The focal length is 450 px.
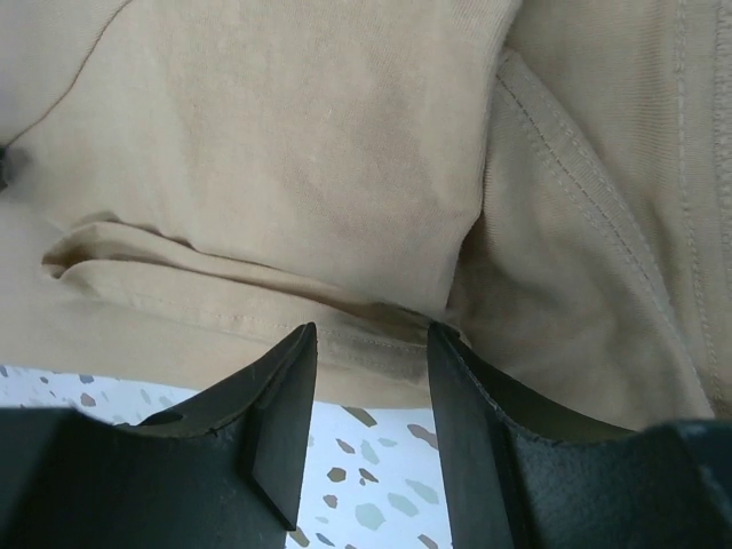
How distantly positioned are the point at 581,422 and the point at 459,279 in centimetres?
6.9

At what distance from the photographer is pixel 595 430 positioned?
0.068 metres

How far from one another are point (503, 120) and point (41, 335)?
30.2cm

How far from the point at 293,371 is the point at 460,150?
0.066 metres

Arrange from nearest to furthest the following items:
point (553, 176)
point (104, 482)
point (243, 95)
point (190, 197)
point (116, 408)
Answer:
point (104, 482) < point (553, 176) < point (243, 95) < point (190, 197) < point (116, 408)

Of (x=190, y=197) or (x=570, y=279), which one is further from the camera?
(x=190, y=197)

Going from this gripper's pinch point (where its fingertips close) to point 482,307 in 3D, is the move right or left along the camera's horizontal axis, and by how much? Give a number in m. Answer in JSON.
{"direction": "right", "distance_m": 0.035}

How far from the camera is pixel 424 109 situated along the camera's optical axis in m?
0.110

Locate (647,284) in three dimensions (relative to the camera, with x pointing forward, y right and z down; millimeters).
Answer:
(111, 68, 1)

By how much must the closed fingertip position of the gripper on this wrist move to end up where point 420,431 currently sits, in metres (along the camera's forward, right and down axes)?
(0.035, 0.020, 0.044)

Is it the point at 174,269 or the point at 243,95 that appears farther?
the point at 174,269

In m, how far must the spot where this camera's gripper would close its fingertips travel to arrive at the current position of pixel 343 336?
0.013

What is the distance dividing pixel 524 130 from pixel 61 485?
10.8cm

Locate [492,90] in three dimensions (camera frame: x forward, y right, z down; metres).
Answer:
(0.100, 0.026, -0.043)

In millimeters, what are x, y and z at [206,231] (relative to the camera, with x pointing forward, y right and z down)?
(161, -60, -18)

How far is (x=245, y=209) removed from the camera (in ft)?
0.484

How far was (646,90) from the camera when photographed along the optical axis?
4.11 inches

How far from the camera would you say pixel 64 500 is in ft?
0.115

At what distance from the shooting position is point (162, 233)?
0.590 feet

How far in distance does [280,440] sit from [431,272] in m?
0.061

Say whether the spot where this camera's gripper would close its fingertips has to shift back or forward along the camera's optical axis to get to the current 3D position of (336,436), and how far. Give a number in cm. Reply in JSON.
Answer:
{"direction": "forward", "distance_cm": 6.0}

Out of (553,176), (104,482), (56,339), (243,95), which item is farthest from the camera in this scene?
(56,339)

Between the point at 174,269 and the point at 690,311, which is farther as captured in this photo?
the point at 174,269

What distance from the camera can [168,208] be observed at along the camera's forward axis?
0.550 ft

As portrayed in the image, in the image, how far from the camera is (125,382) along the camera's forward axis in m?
0.277

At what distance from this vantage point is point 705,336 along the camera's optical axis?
0.122 meters
